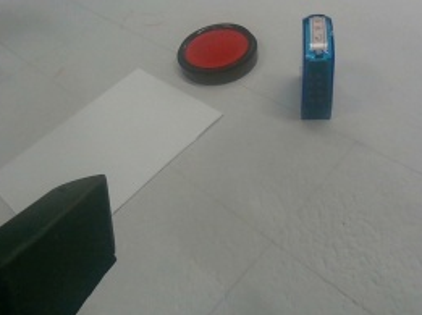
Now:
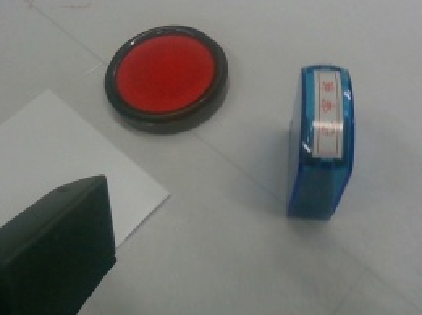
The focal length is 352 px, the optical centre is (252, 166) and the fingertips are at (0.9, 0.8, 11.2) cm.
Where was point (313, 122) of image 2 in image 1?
[310, 44]
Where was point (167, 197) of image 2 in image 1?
[221, 116]
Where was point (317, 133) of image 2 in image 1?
[313, 48]
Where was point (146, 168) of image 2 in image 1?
[206, 103]
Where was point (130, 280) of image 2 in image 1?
[199, 159]
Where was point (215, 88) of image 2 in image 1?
[250, 52]
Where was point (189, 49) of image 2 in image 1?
[231, 34]
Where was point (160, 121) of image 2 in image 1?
[216, 72]
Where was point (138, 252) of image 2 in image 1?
[204, 145]
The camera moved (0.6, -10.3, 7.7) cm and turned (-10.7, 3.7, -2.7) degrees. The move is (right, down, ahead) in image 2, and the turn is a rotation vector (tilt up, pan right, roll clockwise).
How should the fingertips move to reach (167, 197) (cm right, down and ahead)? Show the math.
In image 1: (221, 116)
Lens distortion: small
Without the rotation = (221, 116) rotated by (10.7, -3.7, 2.7) degrees = (200, 44)
Disparity in y = 44 - 197 = -153 px
Pixels from centre = 44 - 166 = -122 px
Depth = (focal length * move down - pixels from centre * move ahead) / disparity = (352 * (-10.3) - (-122) * 7.7) / (-153) = (-3625.6 - (-939.4)) / (-153) = -2686.2 / (-153) = 17.6 cm
Right of the camera = (x - centre x) * depth / focal length = (167 - 252) * 17.6 / 352 = -4.3 cm
Down from the camera = (y - centre y) * depth / focal length = (197 - 166) * 17.6 / 352 = 1.6 cm
Offset = (right, down, depth) - fingertips = (-4.3, 1.6, 17.6) - (0.9, 0.8, 11.2) = (-5.2, 0.8, 6.4) cm
Between the fingers? no
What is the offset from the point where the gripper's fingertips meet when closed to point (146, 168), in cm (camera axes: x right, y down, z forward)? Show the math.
In image 1: (206, 103)
Lens distortion: small
Without the rotation = (206, 103) rotated by (10.7, -3.7, 2.7) degrees = (184, 28)
Disparity in y = 28 - 168 = -140 px
Pixels from centre = 28 - 166 = -138 px
Depth = (focal length * move down - pixels from centre * move ahead) / disparity = (352 * (-10.3) - (-138) * 7.7) / (-140) = (-3625.6 - (-1062.6)) / (-140) = -2563 / (-140) = 18.3 cm
Right of the camera = (x - centre x) * depth / focal length = (146 - 252) * 18.3 / 352 = -5.5 cm
Down from the camera = (y - centre y) * depth / focal length = (168 - 166) * 18.3 / 352 = 0.1 cm
Offset = (right, down, depth) - fingertips = (-5.5, 0.1, 18.3) - (0.9, 0.8, 11.2) = (-6.4, -0.7, 7.1) cm
Between the fingers? no
